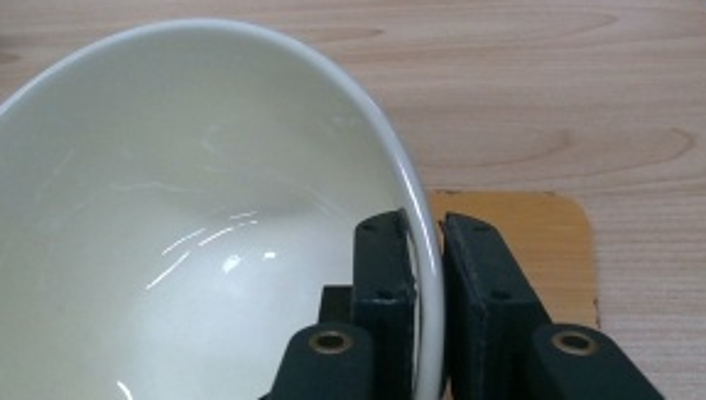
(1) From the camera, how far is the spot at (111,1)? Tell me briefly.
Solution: 0.277 metres or so.
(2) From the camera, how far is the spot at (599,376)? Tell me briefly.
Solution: 0.059 metres or so.
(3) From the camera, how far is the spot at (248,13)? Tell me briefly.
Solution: 0.256 metres or so.
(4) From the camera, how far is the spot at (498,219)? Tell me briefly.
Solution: 0.177 metres or so.
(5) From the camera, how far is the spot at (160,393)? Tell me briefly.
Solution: 0.135 metres or so.
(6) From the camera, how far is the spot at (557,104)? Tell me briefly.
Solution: 0.201 metres or so.
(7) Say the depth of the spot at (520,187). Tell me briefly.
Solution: It's 0.185 metres away.
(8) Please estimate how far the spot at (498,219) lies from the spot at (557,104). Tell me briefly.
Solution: The distance is about 0.057 metres.
